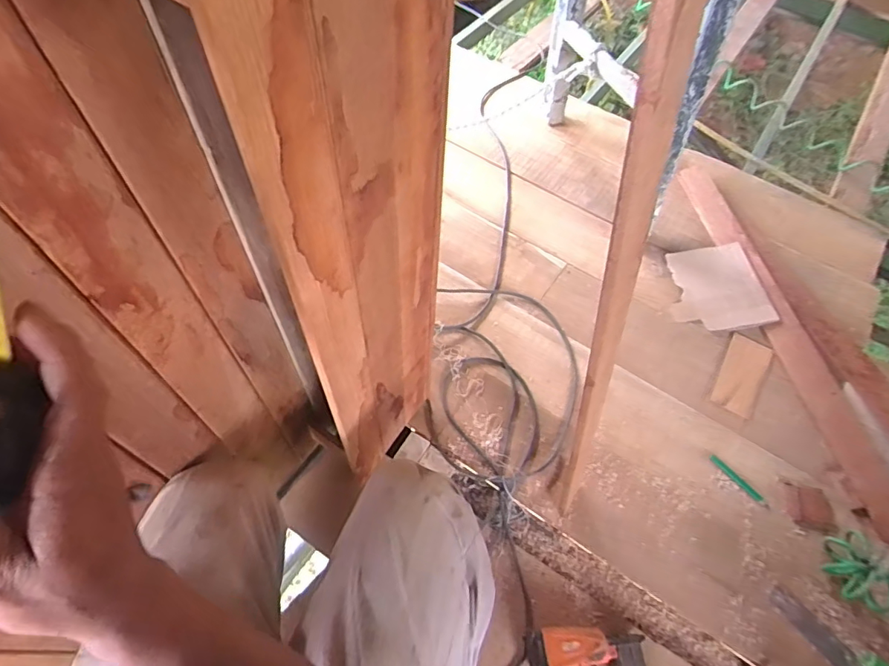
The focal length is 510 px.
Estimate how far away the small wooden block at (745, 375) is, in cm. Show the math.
Endpoints: (754, 340), (727, 411)
Physical size: about 14.3 cm
Size in pixels = sqrt((754 - 727)^2 + (411 - 340)^2) = 76 px
Depth = focal length * physical size / size in pixels = 510 * 14.3 / 76 = 96.0 cm
